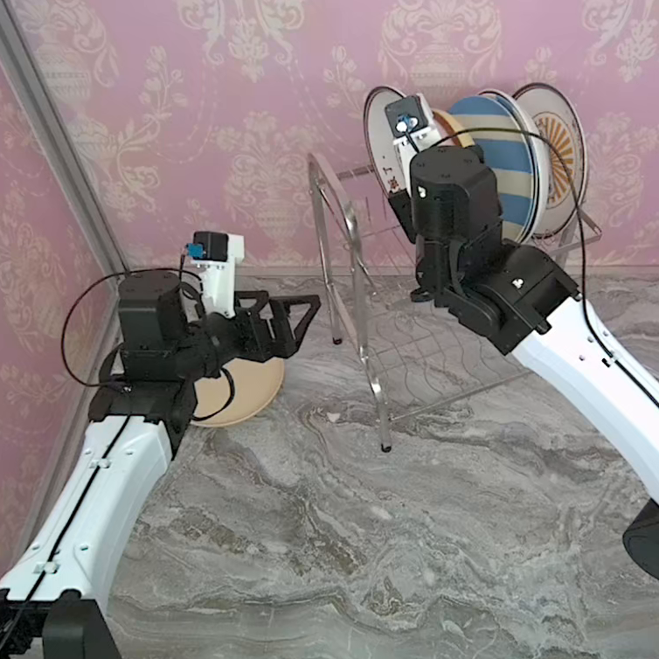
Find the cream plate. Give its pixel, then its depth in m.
(232, 395), 0.735 m
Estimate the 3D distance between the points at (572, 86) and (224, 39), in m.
0.516
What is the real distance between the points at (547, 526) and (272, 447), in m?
0.426
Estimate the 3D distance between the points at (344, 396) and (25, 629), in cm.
64.0
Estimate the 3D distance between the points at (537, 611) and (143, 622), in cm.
51.2
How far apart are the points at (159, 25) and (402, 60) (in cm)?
34.6
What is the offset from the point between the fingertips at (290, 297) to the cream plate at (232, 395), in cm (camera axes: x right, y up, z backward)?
-5.6, -11.4, 6.6
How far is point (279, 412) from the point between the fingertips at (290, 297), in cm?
29.9
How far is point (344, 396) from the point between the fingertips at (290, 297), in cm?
30.0
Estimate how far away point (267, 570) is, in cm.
88.3
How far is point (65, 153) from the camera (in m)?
1.045
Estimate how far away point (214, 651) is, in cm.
81.9
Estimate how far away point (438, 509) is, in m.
0.938
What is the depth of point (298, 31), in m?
0.915
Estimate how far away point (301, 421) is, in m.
1.034
